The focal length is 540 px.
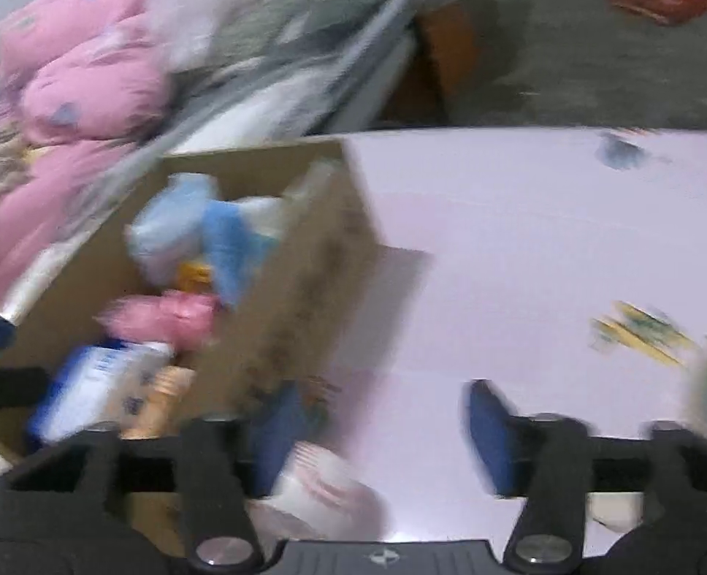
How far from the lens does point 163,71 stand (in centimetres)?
78.7

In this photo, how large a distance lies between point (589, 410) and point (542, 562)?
27.4cm

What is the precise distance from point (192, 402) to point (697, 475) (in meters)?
0.246

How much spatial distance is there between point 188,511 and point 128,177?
61.4cm

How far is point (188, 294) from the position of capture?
43.8 cm

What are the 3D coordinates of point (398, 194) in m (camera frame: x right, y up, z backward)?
(0.042, 0.088, -0.512)

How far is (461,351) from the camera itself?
0.361m

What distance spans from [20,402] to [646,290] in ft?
1.209

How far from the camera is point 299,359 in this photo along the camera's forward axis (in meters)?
0.360

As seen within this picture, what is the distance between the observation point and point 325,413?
0.364 meters

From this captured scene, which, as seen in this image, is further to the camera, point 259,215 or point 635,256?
point 259,215

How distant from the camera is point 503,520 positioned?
26.9 cm

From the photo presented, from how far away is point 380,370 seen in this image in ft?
1.228

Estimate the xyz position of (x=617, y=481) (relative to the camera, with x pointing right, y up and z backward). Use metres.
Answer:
(0.044, -0.033, -0.080)

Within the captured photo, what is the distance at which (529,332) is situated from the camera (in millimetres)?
352

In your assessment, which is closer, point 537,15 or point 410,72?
point 410,72

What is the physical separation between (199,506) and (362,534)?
0.253 m

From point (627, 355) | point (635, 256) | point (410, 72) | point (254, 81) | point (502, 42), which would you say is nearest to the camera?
point (627, 355)

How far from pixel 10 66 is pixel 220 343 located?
3.348 ft

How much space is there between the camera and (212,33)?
0.797 m

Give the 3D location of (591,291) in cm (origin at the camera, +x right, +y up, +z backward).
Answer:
(16.5, -0.4, -35.4)

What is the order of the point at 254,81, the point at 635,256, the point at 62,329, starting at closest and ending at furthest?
the point at 635,256
the point at 62,329
the point at 254,81
